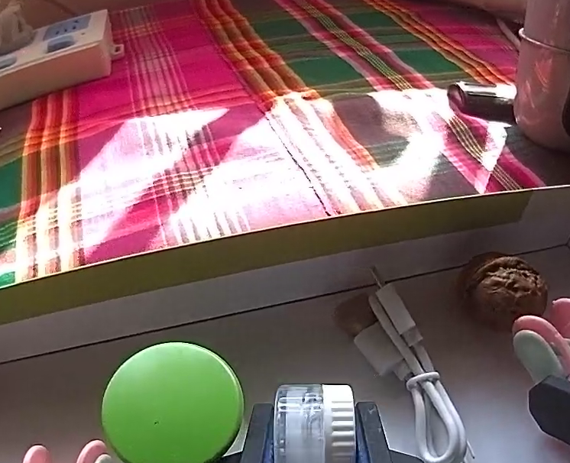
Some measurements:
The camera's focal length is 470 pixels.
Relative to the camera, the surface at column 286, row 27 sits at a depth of 33 cm.
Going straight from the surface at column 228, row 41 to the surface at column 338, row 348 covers 24 cm.
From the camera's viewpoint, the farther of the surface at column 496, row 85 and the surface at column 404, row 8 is the surface at column 404, row 8.
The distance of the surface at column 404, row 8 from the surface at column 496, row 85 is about 14 cm.
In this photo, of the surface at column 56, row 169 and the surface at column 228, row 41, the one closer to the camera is the surface at column 56, row 169.
